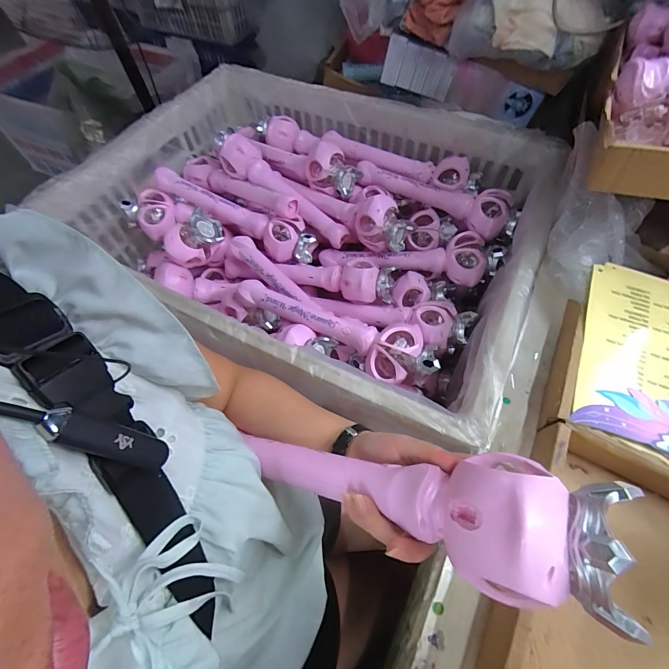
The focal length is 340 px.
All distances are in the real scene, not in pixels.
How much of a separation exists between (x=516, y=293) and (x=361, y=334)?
22.9cm

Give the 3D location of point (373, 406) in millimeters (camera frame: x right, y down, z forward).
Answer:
(47, 86, 409)

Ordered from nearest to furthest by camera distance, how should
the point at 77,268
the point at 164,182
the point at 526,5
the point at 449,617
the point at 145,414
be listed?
the point at 77,268 → the point at 145,414 → the point at 449,617 → the point at 526,5 → the point at 164,182

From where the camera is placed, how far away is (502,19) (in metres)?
0.553

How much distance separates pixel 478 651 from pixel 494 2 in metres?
0.870

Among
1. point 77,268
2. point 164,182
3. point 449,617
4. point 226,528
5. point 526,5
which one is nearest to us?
point 77,268

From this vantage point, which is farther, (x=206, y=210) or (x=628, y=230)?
(x=206, y=210)

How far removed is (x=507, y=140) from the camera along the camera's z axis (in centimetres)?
66.2

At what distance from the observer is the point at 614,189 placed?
1.333 ft

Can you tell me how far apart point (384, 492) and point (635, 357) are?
36.1 cm

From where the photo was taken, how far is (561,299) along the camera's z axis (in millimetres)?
467

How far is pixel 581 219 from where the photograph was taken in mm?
466

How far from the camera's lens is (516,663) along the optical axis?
0.909ft

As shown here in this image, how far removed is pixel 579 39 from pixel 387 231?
1.380 feet

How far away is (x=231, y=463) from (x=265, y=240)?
1.647 feet

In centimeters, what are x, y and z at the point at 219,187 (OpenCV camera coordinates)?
(-26.1, -33.3, 77.2)

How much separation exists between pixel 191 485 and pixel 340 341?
36.7 centimetres

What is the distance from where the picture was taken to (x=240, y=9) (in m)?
1.350

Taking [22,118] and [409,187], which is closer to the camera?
[409,187]

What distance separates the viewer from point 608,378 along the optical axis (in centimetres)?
39.6

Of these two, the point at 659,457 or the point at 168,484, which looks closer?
the point at 168,484

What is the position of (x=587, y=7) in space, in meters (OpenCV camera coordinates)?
(0.401, -0.519, 0.539)

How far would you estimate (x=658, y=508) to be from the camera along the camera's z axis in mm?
364
